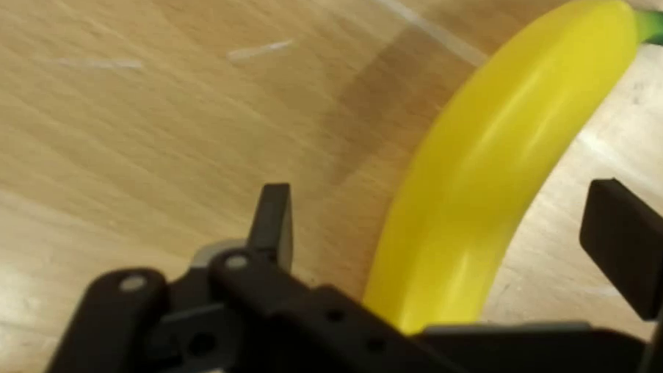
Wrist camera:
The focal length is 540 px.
**Need to know the nearer one: the banana at (476, 179) or pixel (180, 351).**
pixel (180, 351)

**camera distance: pixel (534, 168) less than pixel (321, 106)? Write 1 for yes and 0 for no.**
1

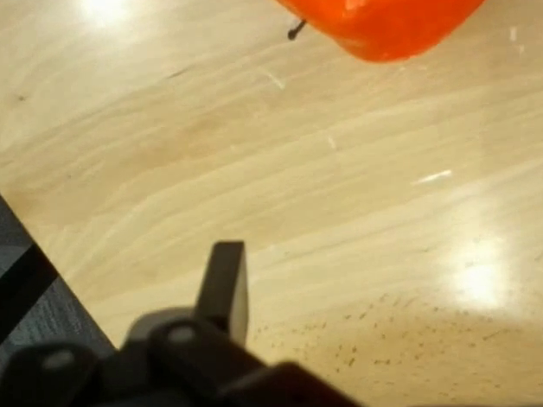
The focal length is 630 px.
**Need to know the nearer one: pixel (496, 196) or pixel (236, 282).**
pixel (236, 282)

**camera distance: pixel (94, 360) less than pixel (307, 200)? Write 1 for yes and 0 for no.**
1

